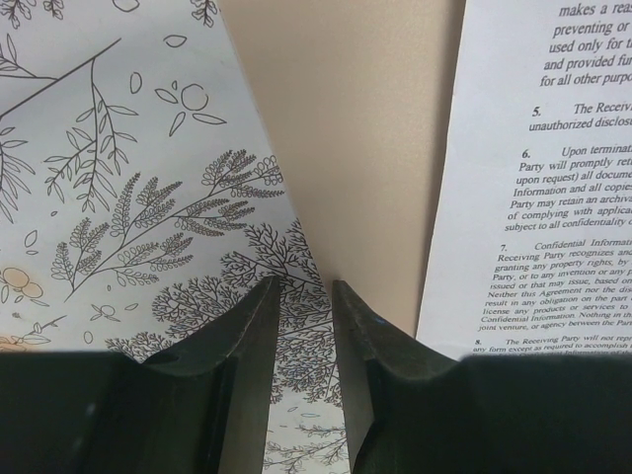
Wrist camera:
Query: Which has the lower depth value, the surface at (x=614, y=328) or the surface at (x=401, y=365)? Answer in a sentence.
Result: Comparing the surface at (x=614, y=328) with the surface at (x=401, y=365), the nearer to the camera is the surface at (x=401, y=365).
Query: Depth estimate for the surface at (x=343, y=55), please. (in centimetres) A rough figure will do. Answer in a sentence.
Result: By my estimate, the surface at (x=343, y=55) is 11 centimeters from the camera.
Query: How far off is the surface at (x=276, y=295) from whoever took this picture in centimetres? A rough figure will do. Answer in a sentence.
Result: The surface at (x=276, y=295) has a depth from the camera of 14 centimeters.
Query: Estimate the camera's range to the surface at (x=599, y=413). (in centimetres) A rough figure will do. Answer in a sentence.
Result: By my estimate, the surface at (x=599, y=413) is 3 centimeters from the camera.
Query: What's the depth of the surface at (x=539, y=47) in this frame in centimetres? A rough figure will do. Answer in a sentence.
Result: The range from the camera to the surface at (x=539, y=47) is 11 centimeters.
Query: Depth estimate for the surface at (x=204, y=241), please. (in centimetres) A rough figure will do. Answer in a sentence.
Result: From the viewpoint of this photo, the surface at (x=204, y=241) is 14 centimeters away.
